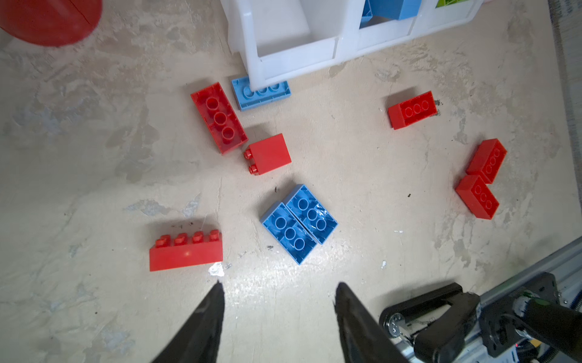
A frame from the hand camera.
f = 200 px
<question>Which direction, right or left, would the blue brick located at (302, 203) need to go to end up on the other side of the red lego located at (211, 101) as seen by the camera?</question>
<answer>left</answer>
<question>If we keep only the pixel columns to the left of the red lego located at (211, 101)'s center, is the blue brick located at (302, 203)'s center kept?</question>
<answer>no</answer>
